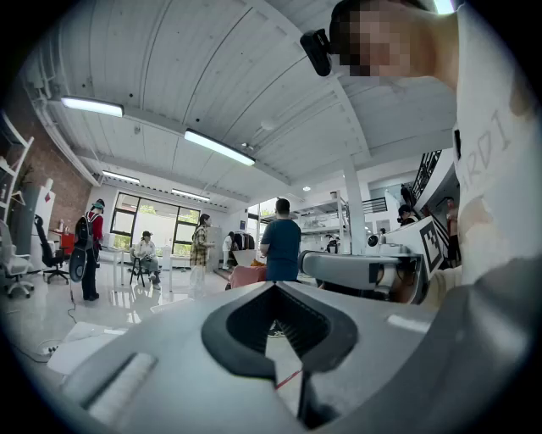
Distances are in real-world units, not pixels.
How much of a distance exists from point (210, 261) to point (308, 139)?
5.20m

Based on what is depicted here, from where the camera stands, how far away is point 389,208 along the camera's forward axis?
221.20 inches

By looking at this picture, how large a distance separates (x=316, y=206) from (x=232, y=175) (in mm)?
2301

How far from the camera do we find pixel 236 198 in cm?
437.2

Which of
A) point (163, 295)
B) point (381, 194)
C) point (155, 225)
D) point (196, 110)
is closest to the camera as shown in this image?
point (196, 110)

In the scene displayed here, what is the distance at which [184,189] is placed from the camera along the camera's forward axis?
402.6 centimetres

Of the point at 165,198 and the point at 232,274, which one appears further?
the point at 165,198

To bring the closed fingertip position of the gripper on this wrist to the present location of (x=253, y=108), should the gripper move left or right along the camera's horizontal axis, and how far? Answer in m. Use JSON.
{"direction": "left", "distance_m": 0.266}

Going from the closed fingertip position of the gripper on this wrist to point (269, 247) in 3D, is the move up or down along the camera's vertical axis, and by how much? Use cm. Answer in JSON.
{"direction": "down", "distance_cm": 26.3}

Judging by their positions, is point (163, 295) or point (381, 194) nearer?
point (163, 295)

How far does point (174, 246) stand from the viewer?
14.435 feet

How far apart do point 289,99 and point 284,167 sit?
5.156 ft

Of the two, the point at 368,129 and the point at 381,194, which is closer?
the point at 368,129

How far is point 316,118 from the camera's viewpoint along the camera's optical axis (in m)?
1.52

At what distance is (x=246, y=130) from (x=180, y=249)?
17.013 ft

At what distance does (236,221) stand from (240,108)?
527.8 cm

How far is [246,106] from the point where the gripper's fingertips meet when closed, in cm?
204.4

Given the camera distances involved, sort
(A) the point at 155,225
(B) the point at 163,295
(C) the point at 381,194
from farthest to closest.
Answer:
1. (C) the point at 381,194
2. (A) the point at 155,225
3. (B) the point at 163,295

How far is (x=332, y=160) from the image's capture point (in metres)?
2.41

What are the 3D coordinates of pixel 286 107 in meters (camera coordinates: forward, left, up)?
(1.383, -0.187, 1.473)

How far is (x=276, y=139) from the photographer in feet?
6.53

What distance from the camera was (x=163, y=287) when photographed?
2183 mm

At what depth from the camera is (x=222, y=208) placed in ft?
18.83

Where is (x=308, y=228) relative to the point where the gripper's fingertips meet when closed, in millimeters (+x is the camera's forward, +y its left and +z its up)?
(2017, -608, -130)

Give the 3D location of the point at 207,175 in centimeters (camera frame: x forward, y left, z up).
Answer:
(313.6, 174.3, 115.3)

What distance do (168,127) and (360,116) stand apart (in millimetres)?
2842

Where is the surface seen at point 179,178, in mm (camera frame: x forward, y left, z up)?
(3050, 2633, 1109)
